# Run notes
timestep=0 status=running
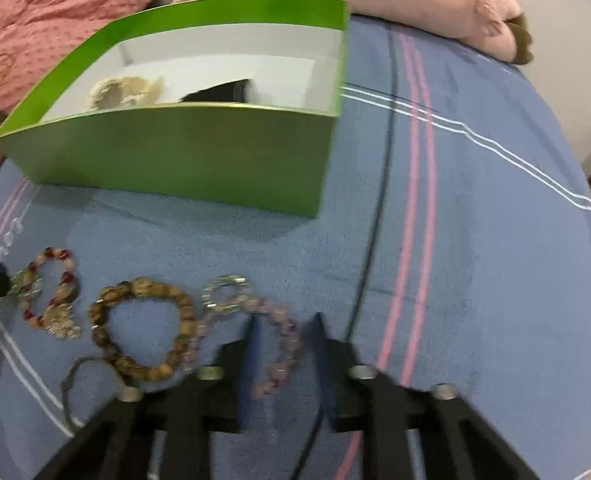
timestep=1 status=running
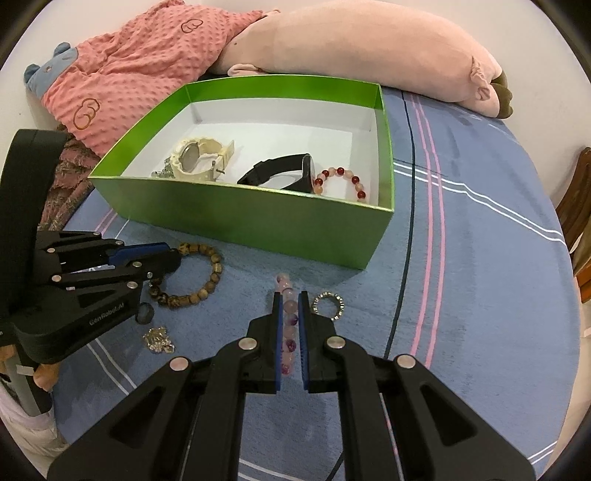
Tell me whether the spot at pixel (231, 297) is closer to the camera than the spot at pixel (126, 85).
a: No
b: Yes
b: Yes
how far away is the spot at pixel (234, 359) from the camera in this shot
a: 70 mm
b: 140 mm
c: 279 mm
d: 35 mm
a: 70 mm
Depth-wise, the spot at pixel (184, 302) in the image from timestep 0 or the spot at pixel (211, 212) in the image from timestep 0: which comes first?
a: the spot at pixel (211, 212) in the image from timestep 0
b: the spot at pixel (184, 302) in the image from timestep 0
b: the spot at pixel (184, 302) in the image from timestep 0
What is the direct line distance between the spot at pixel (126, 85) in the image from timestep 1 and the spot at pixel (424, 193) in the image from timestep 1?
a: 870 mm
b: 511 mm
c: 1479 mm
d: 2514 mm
b: 511 mm
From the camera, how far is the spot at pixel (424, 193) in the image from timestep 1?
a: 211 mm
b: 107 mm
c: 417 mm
a: 211 mm
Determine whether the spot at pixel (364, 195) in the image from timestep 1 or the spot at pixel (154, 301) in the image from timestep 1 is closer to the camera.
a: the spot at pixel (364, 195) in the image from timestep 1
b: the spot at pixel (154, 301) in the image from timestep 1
b: the spot at pixel (154, 301) in the image from timestep 1
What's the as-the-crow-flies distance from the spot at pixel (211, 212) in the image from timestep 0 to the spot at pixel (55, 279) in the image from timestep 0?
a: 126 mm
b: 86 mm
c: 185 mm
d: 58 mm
a: 126 mm
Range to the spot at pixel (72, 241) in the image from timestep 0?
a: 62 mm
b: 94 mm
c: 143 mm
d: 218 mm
c: 143 mm
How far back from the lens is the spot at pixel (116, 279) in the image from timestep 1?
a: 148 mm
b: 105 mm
b: 105 mm
